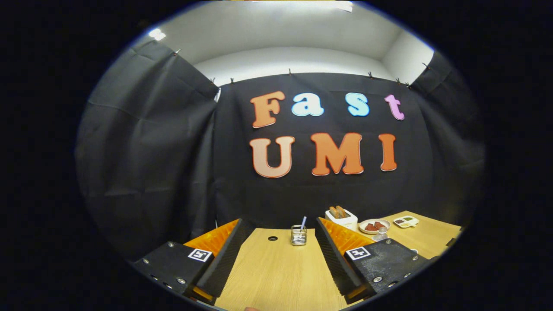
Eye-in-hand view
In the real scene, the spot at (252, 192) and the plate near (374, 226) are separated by 80 cm, point to point.
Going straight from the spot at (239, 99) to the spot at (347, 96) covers 85 cm.
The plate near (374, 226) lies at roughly 59 cm from the camera.
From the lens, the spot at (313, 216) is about 81 cm away.
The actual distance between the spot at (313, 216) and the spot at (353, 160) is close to 48 cm.
